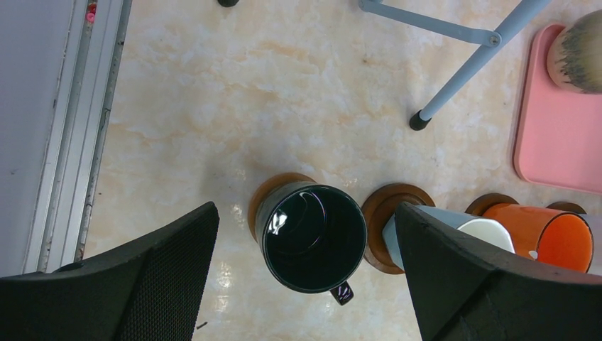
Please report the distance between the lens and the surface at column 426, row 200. Its depth is about 37.2 centimetres.
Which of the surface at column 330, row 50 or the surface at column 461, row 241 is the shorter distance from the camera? The surface at column 461, row 241 is nearer.
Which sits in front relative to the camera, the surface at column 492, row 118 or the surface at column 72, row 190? It looks like the surface at column 72, row 190 is nearer.
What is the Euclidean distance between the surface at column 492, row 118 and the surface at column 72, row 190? approx 49.9 centimetres
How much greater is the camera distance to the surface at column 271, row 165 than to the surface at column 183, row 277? My estimate is 21.8 centimetres.
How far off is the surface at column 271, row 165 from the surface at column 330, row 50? 14.2 centimetres or so.
